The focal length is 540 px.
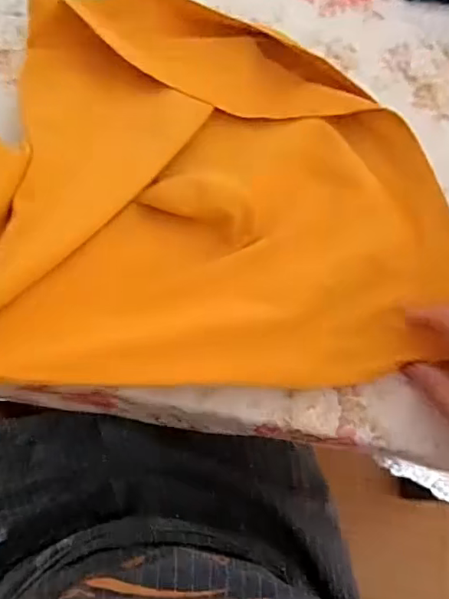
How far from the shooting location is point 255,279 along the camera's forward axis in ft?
1.347

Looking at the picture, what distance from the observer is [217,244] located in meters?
0.412

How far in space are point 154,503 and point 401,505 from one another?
28.79 inches

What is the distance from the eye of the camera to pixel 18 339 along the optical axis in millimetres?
307

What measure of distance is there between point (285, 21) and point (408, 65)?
0.113m

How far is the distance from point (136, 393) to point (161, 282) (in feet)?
0.270

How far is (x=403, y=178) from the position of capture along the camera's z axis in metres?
0.450

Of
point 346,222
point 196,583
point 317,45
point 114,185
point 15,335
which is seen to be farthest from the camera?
point 317,45

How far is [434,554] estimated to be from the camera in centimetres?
108.1

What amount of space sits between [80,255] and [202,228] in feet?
0.327

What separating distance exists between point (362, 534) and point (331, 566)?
26.76 inches

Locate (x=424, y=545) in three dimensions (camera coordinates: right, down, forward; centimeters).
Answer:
(38.0, 48.1, 109.0)

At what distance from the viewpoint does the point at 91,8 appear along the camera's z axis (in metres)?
0.443

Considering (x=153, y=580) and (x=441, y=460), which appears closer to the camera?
(x=153, y=580)

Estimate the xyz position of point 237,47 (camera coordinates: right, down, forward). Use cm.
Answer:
(0.7, -20.5, 46.1)

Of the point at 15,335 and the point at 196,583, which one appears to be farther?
the point at 196,583

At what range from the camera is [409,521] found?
111.3cm

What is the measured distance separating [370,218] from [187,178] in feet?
0.472

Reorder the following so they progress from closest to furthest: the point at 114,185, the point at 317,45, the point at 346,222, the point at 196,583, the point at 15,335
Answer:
the point at 15,335 → the point at 196,583 → the point at 114,185 → the point at 346,222 → the point at 317,45

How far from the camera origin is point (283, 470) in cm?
58.4

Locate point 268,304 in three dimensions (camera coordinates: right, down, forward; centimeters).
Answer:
(3.0, 0.5, 40.6)

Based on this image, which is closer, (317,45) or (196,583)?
(196,583)

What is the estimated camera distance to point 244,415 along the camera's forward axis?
397 millimetres
